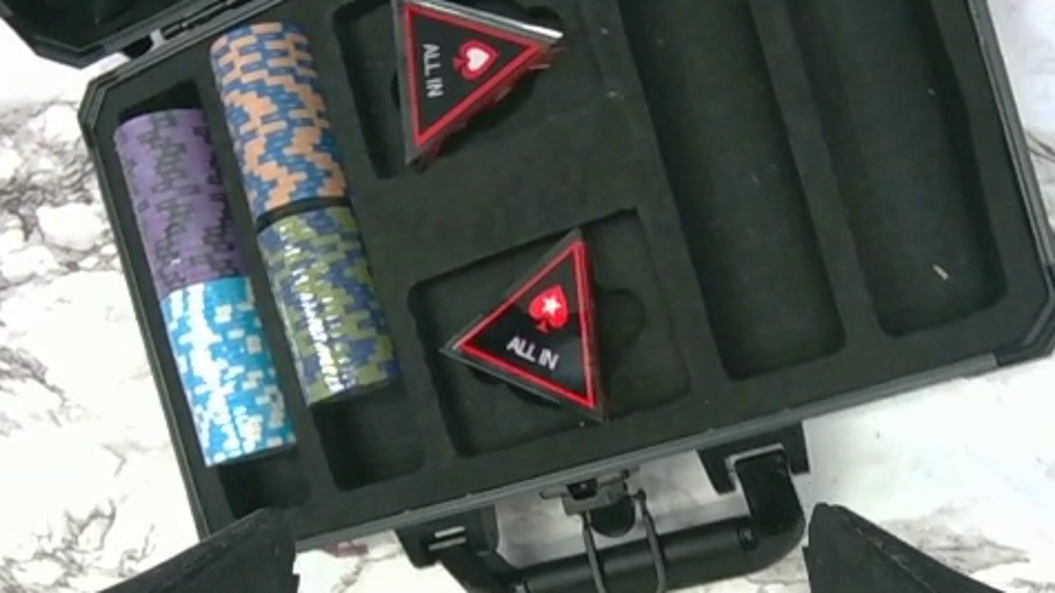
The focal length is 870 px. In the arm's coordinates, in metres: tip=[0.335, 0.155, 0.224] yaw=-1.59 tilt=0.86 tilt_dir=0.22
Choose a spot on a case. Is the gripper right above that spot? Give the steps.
Case: at (771, 127)
Going straight down, the gripper lands at: (692, 455)
Error right in the picture ≈ 0.027 m
Error up in the picture ≈ 0.113 m
Picture right, in the arm's axes = (cos(yaw), sin(yaw)) = (cos(-1.59), sin(-1.59)) = (-0.019, -1.000)
Picture up, in the arm's axes = (-sin(yaw), cos(yaw)) = (1.000, -0.019)
Move = error right × picture right + error up × picture up = 0.027 × (-0.019, -1.000) + 0.113 × (1.000, -0.019) = (0.112, -0.029) m
New position = tip + move = (0.335, 0.155) + (0.112, -0.029) = (0.447, 0.126) m
Length of the move = √(0.112² + (-0.029)²) = 0.116 m
Lined up (within 0.02 m)? 0.116 ≥ 0.02, so no
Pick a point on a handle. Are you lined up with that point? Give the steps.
Handle: at (634, 576)
Going straight down, the gripper lands at: (692, 455)
Error right in the picture ≈ -0.028 m
Error up in the picture ≈ -0.051 m
Picture right, in the arm's axes = (cos(yaw), sin(yaw)) = (cos(-1.59), sin(-1.59)) = (-0.019, -1.000)
Picture up, in the arm's axes = (-sin(yaw), cos(yaw)) = (1.000, -0.019)
Move = error right × picture right + error up × picture up = -0.028 × (-0.019, -1.000) + (-0.051) × (1.000, -0.019) = (-0.050, 0.029) m
New position = tip + move = (0.335, 0.155) + (-0.050, 0.029) = (0.285, 0.184) m
Length of the move = √((-0.050)² + 0.029²) = 0.058 m
Lined up (within 0.02 m)? 0.058 ≥ 0.02, so no
